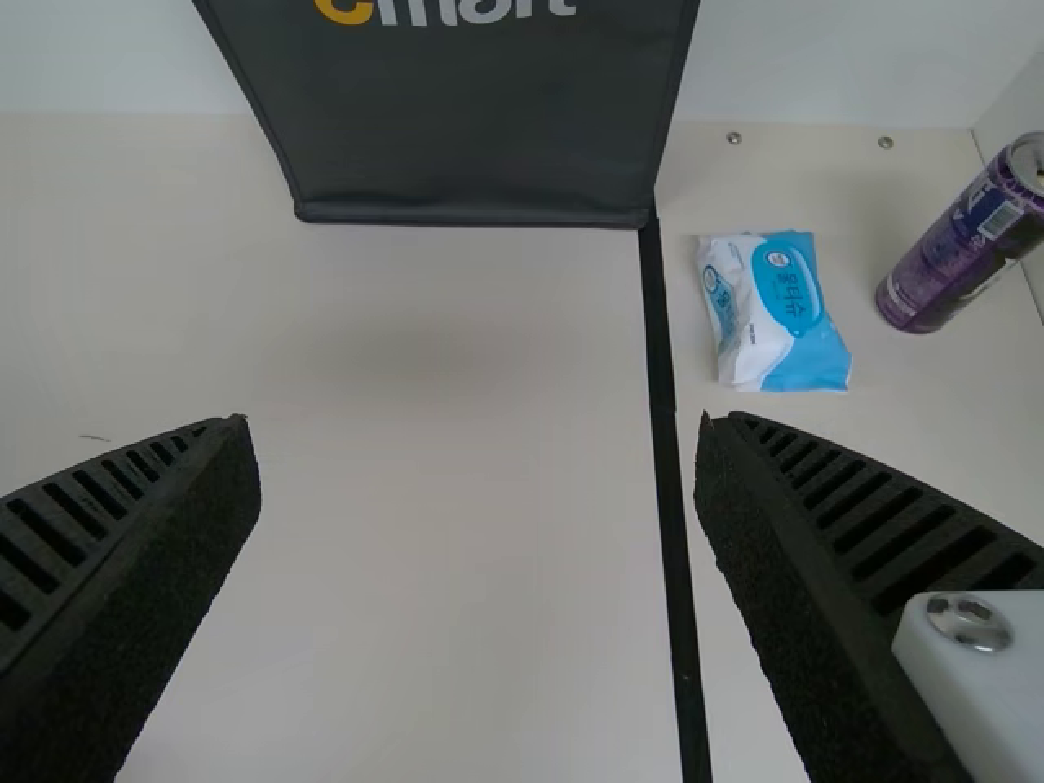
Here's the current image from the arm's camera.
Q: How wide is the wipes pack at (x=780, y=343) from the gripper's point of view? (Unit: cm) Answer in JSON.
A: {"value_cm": 7.7}
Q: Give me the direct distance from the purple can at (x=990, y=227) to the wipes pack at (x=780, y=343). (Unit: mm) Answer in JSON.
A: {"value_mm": 142}
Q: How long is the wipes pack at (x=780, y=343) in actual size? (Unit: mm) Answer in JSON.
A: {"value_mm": 117}
